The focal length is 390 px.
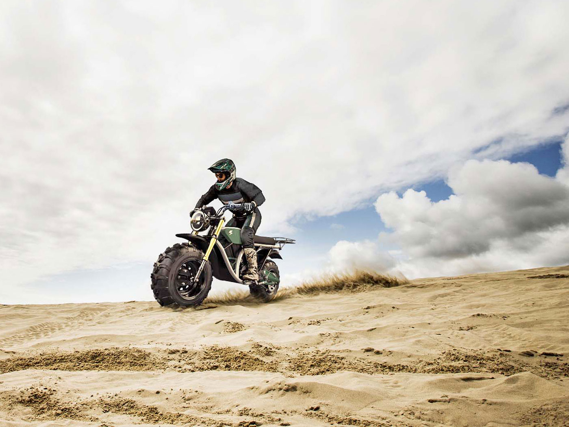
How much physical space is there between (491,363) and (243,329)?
9.16 feet

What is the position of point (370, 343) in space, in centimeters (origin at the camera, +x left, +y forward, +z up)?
(-90, 405, -136)

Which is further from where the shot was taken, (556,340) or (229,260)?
(229,260)

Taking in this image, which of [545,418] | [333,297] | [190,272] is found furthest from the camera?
[333,297]

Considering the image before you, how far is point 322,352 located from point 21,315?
5642mm

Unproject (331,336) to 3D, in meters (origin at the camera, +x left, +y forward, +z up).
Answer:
(-0.52, 4.34, -1.38)

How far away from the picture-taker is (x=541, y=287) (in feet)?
23.9

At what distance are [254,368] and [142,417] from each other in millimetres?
1162

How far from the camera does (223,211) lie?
7.27 m

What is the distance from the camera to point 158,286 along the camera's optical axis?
6355mm

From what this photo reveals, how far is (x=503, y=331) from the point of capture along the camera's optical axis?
4.48 m

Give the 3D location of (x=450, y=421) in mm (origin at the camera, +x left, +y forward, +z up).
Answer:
(-964, 2259, -1215)

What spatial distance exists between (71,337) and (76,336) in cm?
6

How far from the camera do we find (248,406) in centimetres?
241

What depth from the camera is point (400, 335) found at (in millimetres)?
4367

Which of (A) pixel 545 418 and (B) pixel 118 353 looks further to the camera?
(B) pixel 118 353

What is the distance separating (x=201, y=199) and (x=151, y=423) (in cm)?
585

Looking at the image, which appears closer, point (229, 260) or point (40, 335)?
point (40, 335)

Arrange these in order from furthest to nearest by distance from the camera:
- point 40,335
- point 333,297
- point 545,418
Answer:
point 333,297 > point 40,335 > point 545,418

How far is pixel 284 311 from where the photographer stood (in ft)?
21.1

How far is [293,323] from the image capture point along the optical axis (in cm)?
533

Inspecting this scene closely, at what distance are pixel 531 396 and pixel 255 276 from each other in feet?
17.6

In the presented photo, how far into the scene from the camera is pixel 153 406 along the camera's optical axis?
8.03 feet
